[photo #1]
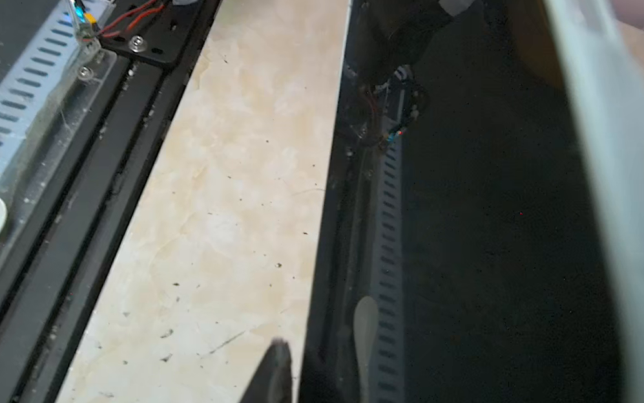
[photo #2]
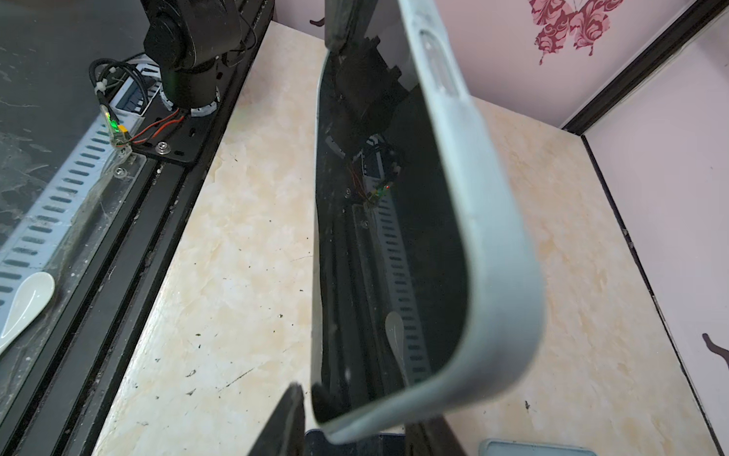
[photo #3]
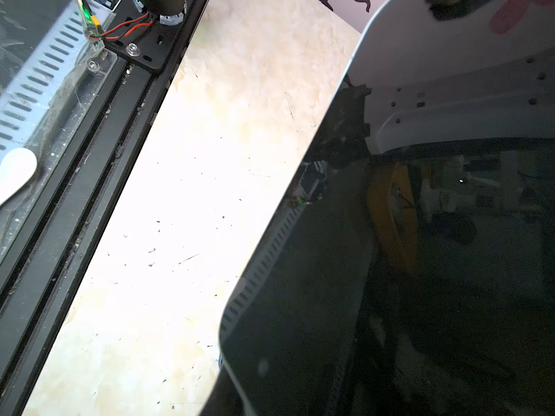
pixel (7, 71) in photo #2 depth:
36 centimetres
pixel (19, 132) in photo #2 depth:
33 centimetres
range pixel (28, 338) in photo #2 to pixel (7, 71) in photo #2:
30 centimetres
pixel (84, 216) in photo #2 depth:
32 centimetres
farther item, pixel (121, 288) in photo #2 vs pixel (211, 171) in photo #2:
pixel (211, 171) in photo #2
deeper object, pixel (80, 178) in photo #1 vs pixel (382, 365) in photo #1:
pixel (80, 178) in photo #1
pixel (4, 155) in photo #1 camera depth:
34 centimetres
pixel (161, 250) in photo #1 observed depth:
35 centimetres
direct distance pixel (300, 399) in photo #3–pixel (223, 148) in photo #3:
27 centimetres
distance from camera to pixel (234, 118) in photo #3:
34 centimetres
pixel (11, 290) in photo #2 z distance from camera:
27 centimetres
